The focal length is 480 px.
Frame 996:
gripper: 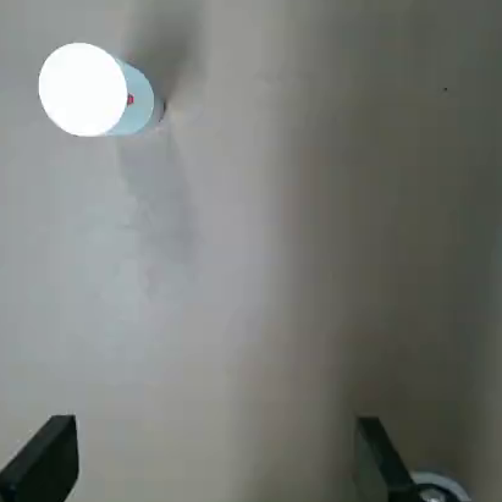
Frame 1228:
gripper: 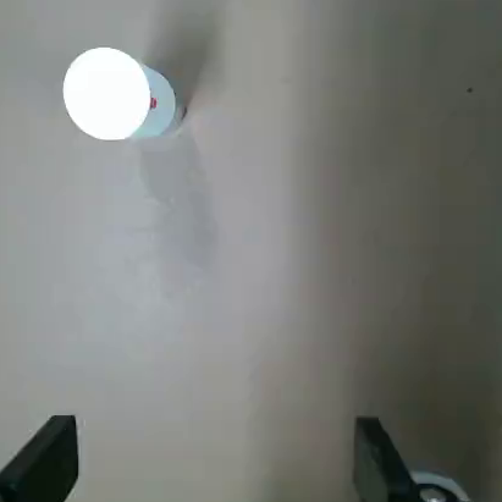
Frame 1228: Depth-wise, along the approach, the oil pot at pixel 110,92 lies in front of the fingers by 0.179 meters.
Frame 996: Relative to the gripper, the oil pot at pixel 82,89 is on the left.
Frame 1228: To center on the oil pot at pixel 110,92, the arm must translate left.
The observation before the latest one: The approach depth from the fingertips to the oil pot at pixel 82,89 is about 0.177 meters.
